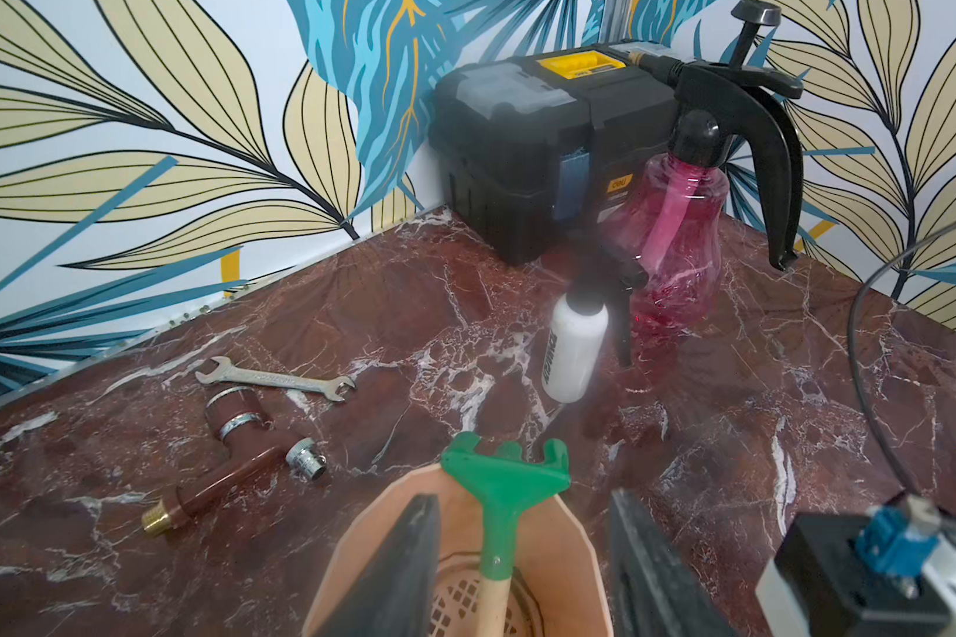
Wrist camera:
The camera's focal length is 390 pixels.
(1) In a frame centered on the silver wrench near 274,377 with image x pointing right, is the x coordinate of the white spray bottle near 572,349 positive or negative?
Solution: Positive
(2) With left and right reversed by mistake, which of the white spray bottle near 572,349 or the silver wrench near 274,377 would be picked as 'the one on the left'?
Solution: The white spray bottle
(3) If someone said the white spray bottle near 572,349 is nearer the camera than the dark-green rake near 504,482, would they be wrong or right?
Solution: Wrong
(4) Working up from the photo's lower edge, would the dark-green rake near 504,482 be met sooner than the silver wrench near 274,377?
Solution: Yes
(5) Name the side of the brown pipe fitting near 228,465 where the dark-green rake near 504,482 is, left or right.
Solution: Right
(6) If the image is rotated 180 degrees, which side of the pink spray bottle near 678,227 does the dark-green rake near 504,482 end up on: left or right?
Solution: Right
